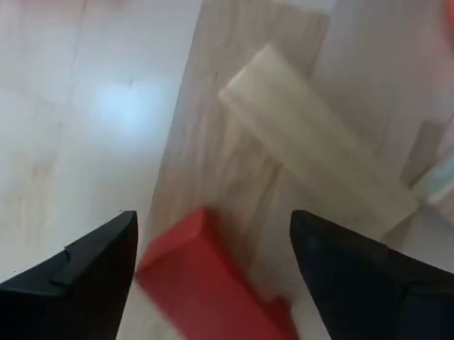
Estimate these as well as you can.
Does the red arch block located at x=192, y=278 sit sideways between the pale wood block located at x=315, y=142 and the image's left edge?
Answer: yes
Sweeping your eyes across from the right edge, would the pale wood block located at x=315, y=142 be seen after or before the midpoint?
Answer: before
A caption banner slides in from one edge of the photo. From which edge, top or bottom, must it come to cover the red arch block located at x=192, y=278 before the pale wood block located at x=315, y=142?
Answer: bottom
